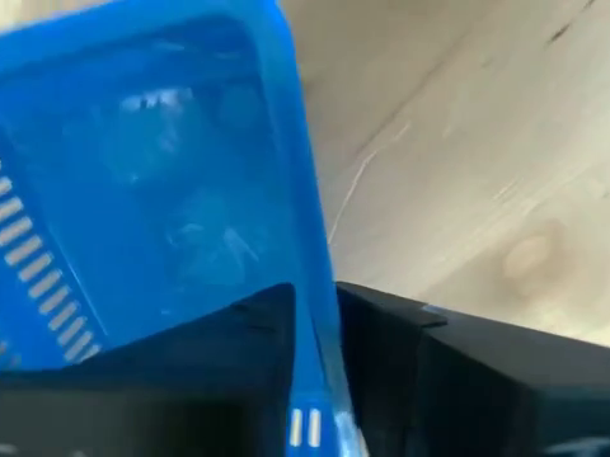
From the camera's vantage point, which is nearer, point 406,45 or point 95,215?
point 406,45

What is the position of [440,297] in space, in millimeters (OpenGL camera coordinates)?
(42, -22, -131)

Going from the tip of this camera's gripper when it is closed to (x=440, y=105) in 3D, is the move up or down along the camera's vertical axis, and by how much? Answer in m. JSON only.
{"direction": "up", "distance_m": 0.050}

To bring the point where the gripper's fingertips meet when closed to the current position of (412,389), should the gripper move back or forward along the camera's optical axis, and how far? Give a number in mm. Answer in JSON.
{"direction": "back", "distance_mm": 54}

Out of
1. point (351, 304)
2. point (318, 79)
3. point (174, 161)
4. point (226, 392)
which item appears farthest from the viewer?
point (174, 161)

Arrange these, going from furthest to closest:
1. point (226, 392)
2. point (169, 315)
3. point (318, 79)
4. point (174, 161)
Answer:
point (169, 315) → point (174, 161) → point (318, 79) → point (226, 392)

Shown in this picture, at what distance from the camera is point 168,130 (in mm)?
117

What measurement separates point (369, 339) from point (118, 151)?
0.305 feet

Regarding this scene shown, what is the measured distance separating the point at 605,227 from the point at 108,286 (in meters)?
0.155

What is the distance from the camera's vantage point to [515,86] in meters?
0.100

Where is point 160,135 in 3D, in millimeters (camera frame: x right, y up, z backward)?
(-43, 27, -118)

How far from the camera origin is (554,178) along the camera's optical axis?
0.361 feet

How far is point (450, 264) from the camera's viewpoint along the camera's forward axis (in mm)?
125

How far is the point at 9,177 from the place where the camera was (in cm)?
12.3

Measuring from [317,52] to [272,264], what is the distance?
0.219ft

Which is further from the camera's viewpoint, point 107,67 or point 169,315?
point 169,315

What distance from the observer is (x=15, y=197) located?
125 millimetres

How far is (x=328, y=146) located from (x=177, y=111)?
44 millimetres

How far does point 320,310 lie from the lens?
0.074 metres

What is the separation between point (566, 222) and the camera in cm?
11.6

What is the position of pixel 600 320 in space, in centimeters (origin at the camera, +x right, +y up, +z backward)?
(8.9, -2.8, -13.2)

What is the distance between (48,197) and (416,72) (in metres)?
0.116

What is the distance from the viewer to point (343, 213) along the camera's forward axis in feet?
0.389

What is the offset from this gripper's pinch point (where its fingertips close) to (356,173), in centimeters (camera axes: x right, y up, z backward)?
(1.3, 3.5, -0.3)

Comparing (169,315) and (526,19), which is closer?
(526,19)

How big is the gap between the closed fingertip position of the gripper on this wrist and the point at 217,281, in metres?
0.044

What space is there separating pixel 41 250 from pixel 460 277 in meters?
0.136
